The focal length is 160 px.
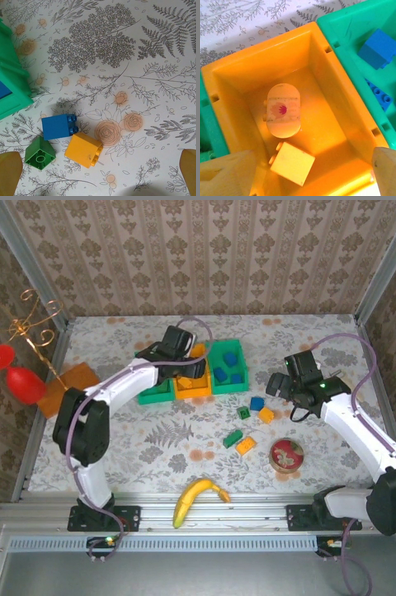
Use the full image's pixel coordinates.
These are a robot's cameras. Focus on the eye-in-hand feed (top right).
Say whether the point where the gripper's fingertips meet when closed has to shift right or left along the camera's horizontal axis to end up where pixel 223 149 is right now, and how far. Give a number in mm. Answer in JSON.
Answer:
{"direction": "left", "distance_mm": 70}

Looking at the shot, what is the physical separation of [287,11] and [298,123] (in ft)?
0.608

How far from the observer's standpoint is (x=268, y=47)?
0.156 metres

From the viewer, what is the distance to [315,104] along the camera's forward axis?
21.7cm

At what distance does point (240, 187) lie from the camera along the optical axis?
0.079m

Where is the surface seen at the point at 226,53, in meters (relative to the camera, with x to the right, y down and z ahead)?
(-0.104, -0.066, 0.241)

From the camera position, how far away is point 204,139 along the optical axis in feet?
0.677

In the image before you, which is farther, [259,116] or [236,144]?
[259,116]

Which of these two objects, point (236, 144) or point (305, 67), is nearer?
point (236, 144)

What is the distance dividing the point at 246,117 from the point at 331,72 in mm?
106

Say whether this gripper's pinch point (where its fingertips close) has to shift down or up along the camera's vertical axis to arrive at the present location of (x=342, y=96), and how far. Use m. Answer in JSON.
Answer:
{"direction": "up", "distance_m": 0.036}

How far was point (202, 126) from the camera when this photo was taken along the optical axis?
211 mm

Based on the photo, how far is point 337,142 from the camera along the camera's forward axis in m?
0.205

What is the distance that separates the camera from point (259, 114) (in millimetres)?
214

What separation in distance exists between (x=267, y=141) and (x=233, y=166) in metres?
0.134

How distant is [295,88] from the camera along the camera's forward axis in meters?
0.190

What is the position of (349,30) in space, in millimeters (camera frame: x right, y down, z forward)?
(62, -82, 188)

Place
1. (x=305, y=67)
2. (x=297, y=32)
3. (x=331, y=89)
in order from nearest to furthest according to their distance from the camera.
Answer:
(x=297, y=32), (x=331, y=89), (x=305, y=67)

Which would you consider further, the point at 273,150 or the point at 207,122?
the point at 273,150

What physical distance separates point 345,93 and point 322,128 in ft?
0.257

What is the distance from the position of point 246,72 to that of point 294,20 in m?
0.133

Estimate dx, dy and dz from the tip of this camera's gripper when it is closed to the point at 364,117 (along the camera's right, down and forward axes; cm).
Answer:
(5.0, -1.7, 4.4)

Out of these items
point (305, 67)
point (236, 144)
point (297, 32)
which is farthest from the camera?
point (305, 67)

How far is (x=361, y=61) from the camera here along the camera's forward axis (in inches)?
9.05

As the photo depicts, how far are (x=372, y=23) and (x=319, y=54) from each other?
94 millimetres

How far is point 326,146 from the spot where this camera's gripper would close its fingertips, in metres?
0.118

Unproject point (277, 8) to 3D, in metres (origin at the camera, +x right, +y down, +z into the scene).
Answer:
(-0.034, -0.144, 0.258)
